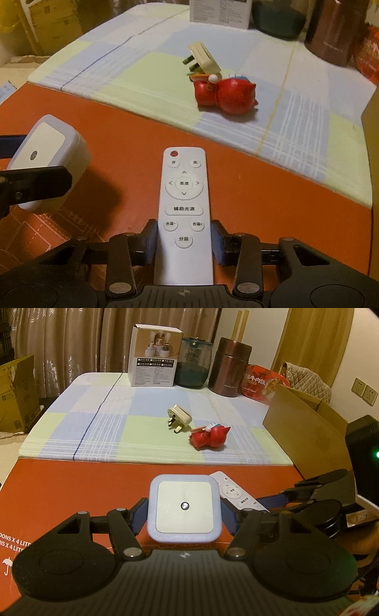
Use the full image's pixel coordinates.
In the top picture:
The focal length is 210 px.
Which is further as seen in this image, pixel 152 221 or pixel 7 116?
pixel 7 116

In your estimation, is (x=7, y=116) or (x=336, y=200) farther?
(x=7, y=116)

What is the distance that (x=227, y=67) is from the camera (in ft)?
1.00

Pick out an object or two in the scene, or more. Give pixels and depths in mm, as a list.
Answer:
- night light (47, 158): 115 mm
- white remote (184, 201): 153 mm

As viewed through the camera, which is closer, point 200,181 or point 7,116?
point 200,181

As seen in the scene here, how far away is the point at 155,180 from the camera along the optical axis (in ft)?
0.62

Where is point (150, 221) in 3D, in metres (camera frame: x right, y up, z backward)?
(-0.025, -0.043, -0.134)

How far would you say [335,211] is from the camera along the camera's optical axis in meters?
0.17

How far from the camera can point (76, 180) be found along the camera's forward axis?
12.5 cm

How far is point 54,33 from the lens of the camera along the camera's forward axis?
34.07 inches

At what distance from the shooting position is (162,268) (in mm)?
119

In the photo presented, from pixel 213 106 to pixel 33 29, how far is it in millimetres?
1300

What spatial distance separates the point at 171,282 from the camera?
11.1cm

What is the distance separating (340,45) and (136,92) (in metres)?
0.40

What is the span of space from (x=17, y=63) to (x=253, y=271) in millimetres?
1566

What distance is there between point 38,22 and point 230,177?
1318 mm

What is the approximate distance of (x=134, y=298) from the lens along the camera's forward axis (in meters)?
0.05

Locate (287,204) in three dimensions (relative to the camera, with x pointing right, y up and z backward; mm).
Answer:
(87, -43, -176)
